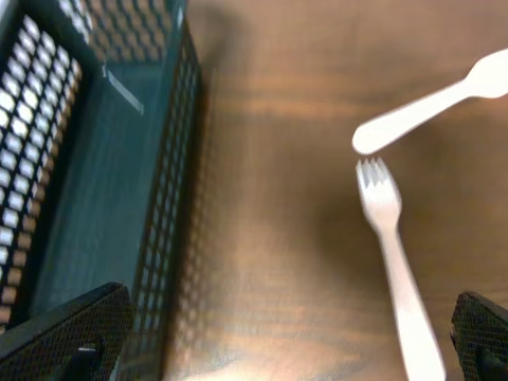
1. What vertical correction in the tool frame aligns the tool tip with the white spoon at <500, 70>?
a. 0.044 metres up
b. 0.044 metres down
a
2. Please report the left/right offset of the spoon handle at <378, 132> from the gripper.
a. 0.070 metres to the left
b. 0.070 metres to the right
b
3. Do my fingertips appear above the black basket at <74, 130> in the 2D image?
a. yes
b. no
b
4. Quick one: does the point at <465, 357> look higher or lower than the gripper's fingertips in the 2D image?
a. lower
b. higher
a
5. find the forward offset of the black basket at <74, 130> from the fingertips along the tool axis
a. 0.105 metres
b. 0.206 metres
b
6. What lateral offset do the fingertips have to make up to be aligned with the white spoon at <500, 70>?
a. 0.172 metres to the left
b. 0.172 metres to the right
b
